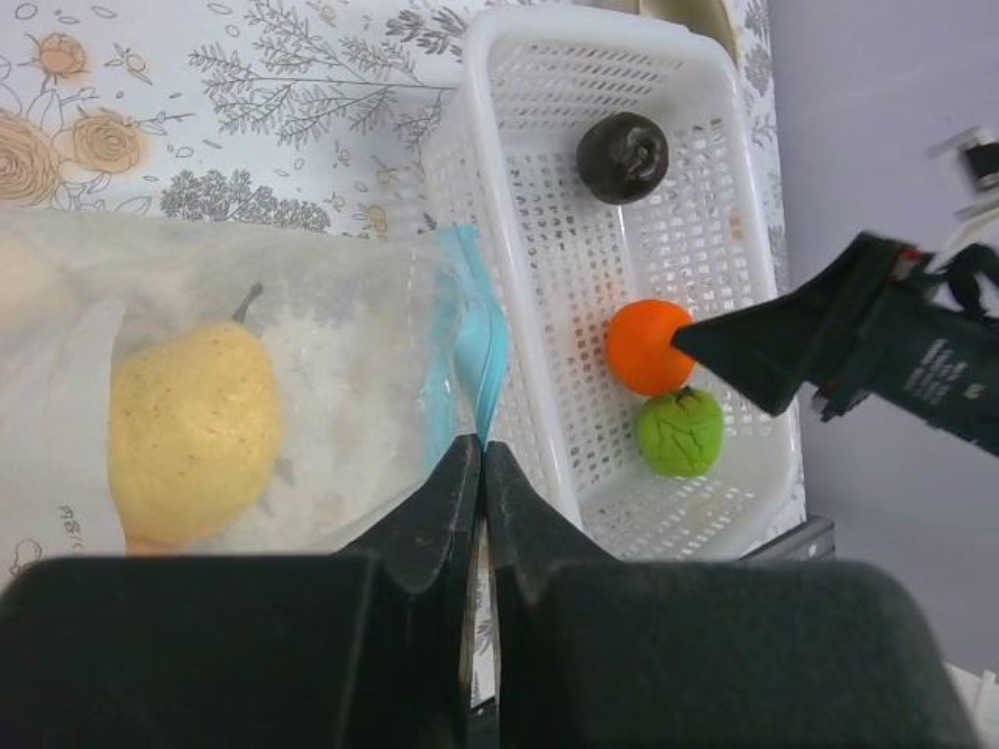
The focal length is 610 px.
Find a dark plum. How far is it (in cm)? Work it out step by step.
Location: (622, 156)
Edges: (581, 179), (666, 137)
Size in pixels = √((666 − 581)² + (179 − 137)²) = 95 px
True size ≈ 6.7 cm
Distance = focal length × true size ÷ size in pixels = 610 × 6.7 ÷ 95 = 43.0 cm
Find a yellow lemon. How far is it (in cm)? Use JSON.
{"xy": [191, 429], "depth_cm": 23.0}
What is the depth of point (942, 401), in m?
0.296
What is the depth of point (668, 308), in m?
0.458
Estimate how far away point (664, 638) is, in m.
0.031
